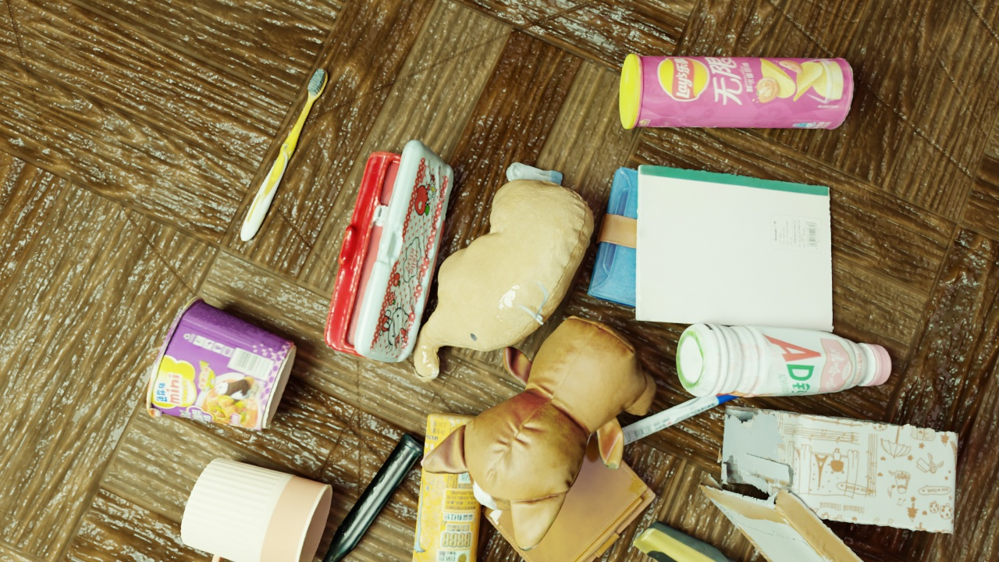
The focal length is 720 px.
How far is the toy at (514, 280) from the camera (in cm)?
65.9
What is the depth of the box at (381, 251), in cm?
66.3
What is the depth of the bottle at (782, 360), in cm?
67.3
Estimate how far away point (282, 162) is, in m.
0.704
